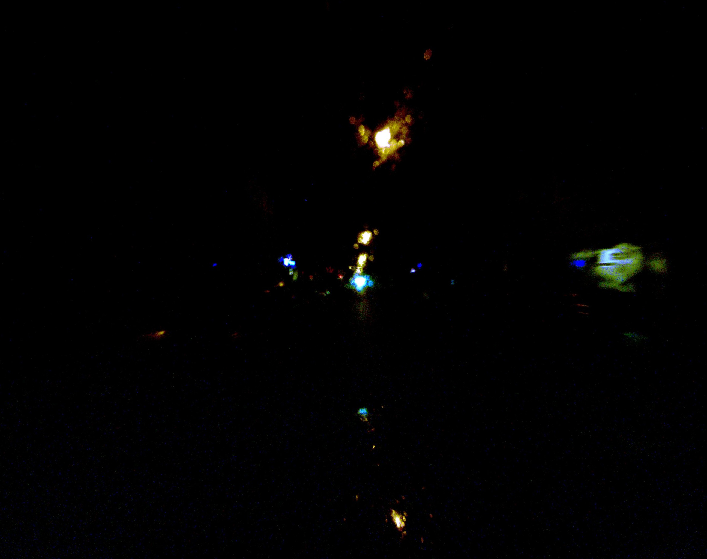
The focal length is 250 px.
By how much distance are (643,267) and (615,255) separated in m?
3.42

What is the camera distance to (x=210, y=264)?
964 centimetres

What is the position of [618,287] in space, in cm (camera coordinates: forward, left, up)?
(889, -943, -19)

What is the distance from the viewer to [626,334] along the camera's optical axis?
4311 mm

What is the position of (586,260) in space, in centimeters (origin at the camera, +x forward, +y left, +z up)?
(1017, -950, 88)

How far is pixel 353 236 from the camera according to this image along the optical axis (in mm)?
43503

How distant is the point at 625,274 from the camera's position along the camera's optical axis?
8.69 m

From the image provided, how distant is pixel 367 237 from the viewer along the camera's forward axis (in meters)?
39.6

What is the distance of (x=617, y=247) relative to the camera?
899 centimetres

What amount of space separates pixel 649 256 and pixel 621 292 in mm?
1380

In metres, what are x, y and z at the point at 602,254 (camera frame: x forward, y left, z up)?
(10.86, -10.84, 1.21)

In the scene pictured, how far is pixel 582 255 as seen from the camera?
10.9 metres

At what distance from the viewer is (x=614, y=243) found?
890 cm

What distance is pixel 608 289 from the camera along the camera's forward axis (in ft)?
30.8
